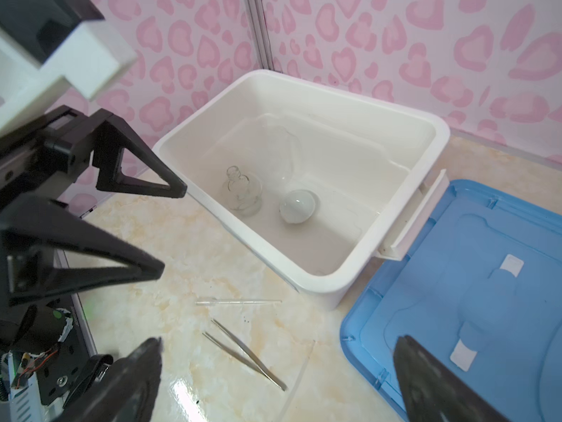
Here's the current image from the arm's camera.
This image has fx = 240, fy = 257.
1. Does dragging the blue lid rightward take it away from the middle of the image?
yes
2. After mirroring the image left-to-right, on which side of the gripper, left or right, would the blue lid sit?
left
